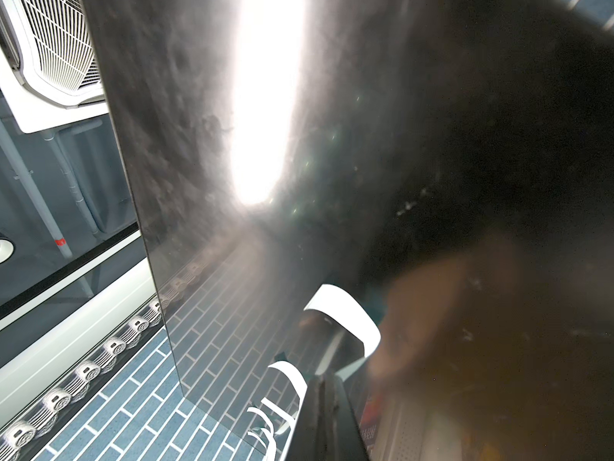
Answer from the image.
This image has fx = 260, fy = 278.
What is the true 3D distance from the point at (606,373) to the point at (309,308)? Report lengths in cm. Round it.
Looks like 10 centimeters.
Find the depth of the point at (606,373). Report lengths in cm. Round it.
7 centimeters, roughly.
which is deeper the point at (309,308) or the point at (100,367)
The point at (100,367) is deeper.
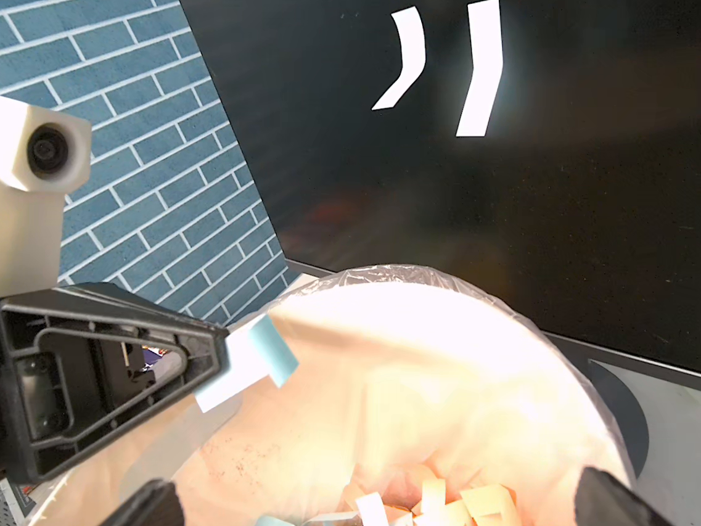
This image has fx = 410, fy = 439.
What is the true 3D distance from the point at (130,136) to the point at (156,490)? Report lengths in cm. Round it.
Looks like 76 centimeters.
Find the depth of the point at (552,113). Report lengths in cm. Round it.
25 centimeters, roughly.
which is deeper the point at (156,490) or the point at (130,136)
The point at (130,136) is deeper.
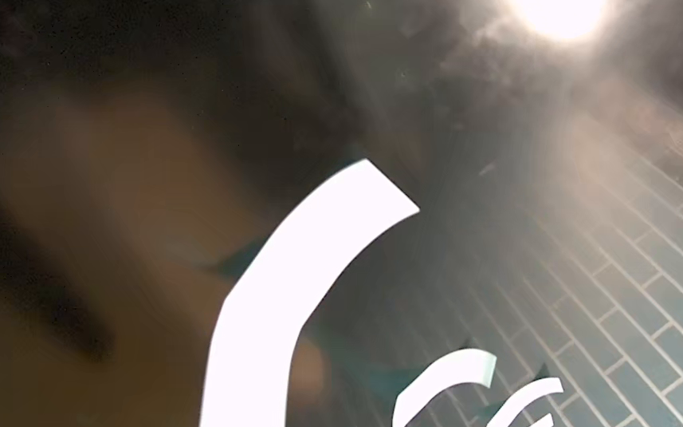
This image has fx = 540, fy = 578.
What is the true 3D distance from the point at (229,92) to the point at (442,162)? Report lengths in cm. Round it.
Looks like 4 centimeters.
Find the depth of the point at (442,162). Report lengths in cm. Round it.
9 centimeters, roughly.
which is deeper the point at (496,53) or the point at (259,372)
The point at (259,372) is deeper.
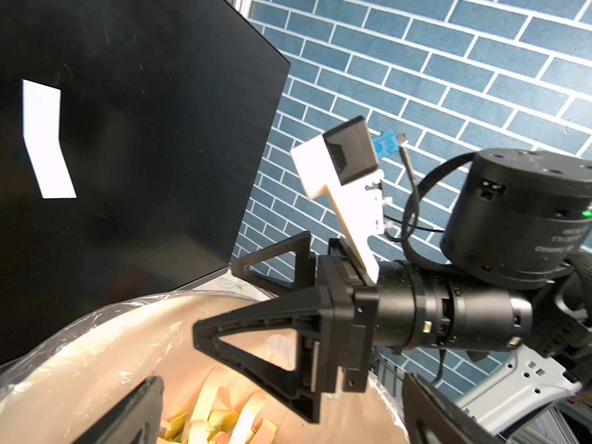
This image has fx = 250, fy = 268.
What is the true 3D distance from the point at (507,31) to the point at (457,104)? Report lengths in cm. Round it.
Looks like 12 centimeters.
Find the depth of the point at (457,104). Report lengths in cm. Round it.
53 centimeters, roughly.
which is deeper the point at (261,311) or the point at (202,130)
The point at (202,130) is deeper.
